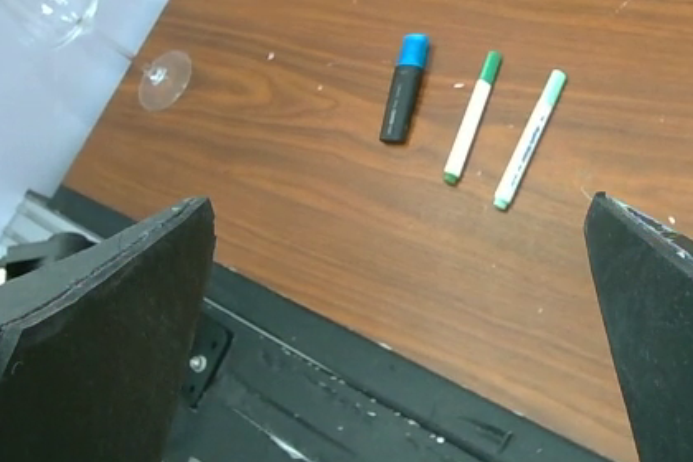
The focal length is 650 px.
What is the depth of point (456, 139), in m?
0.55
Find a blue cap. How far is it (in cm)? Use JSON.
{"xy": [416, 43], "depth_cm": 59.6}
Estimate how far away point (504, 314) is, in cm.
47.3
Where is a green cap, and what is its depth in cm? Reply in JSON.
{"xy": [490, 68], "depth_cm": 56.0}
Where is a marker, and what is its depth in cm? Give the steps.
Location: (538, 121)
Edge pixels: (498, 206), (560, 71)
Apparent span = √((560 − 498)² + (206 − 71)²) = 149 px
Physical span ≈ 12.2 cm
Distance from the camera = focal length × physical span ÷ apparent span = 650 × 12.2 ÷ 149 = 53.2 cm
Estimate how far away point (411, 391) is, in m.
0.48
